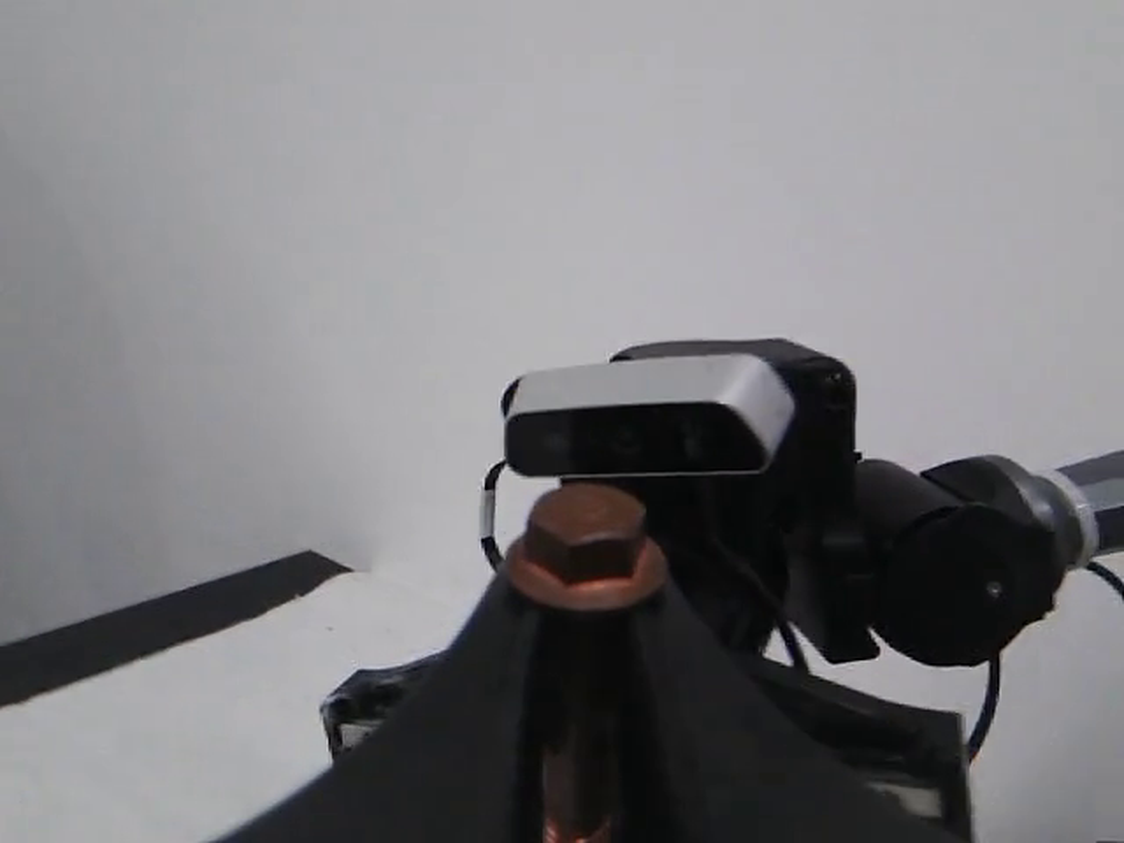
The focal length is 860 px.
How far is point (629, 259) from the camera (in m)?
0.73
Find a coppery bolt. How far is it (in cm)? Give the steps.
Position in the image: (583, 536)
Opposite edges: (524, 533), (643, 533)
Span in the image = 643 - 524 = 119 px
True span ≈ 1.4 cm
Distance = focal length · true span / span in the image = 860 · 1.4 / 119 = 10.1 cm
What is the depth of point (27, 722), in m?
0.57
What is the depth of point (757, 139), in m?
0.66
